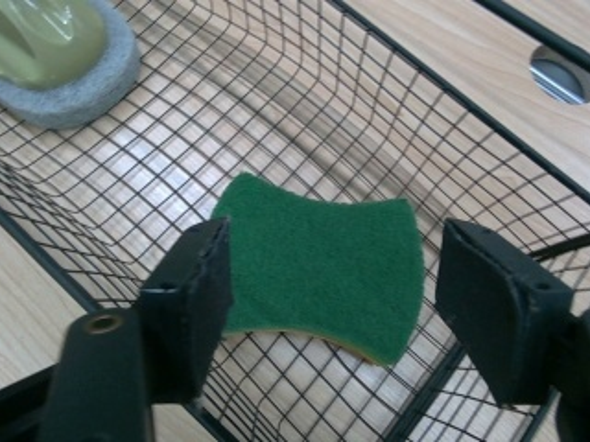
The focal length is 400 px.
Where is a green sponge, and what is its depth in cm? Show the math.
Pixel: (327, 262)
Opposite edges: (304, 332), (326, 203)
Size in the image = √((326 − 304)² + (332 − 203)²) = 131 px
True size ≈ 5.9 cm
Depth = focal length × true size ÷ size in the image = 400 × 5.9 ÷ 131 = 18.0 cm
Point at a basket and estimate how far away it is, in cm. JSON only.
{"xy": [281, 96], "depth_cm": 23.4}
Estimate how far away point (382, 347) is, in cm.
17.0
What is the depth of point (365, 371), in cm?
19.1
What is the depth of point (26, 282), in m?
0.192
